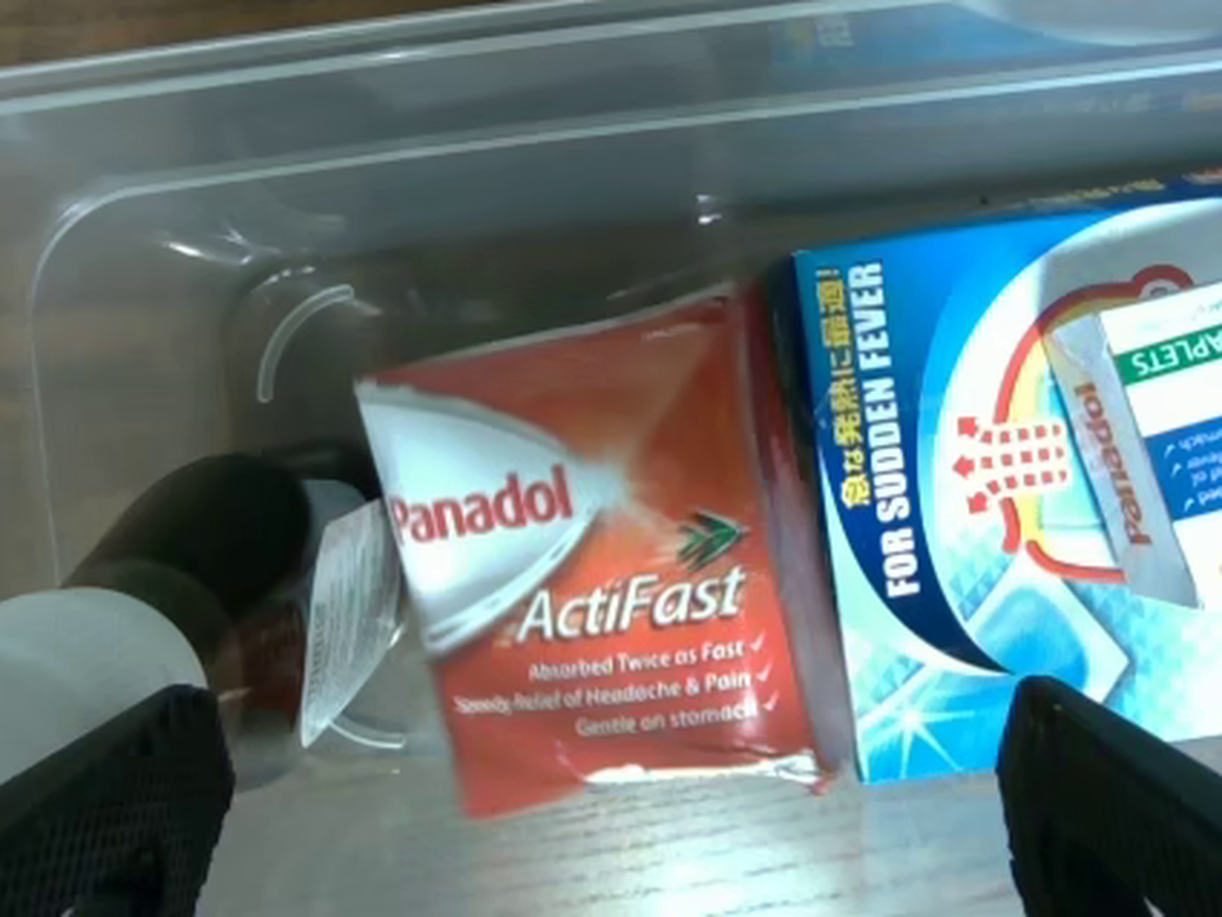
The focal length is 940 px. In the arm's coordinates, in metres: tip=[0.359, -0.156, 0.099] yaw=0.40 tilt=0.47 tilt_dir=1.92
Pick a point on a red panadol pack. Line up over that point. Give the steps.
Red panadol pack: at (579, 447)
Going straight down, the gripper lands at: (575, 601)
Gap right in the image ≈ 0.001 m
Gap up in the image ≈ 0.027 m
Image right, in the arm's axes = (cos(yaw), sin(yaw)) = (cos(0.40), sin(0.40)) = (0.921, 0.389)
Image up, in the arm's axes = (-sin(yaw), cos(yaw)) = (-0.389, 0.921)
Move = gap right * image right + gap up * image up = 0.001 * (0.921, 0.389) + 0.027 * (-0.389, 0.921) = (-0.010, 0.025) m
Target = tip + move = (0.359, -0.156) + (-0.010, 0.025) = (0.349, -0.131) m
Distance to move = sqrt((-0.010)^2 + 0.025^2) = 0.027 m
Lined up already (within 0.02 m)? 0.027 >= 0.02, so no
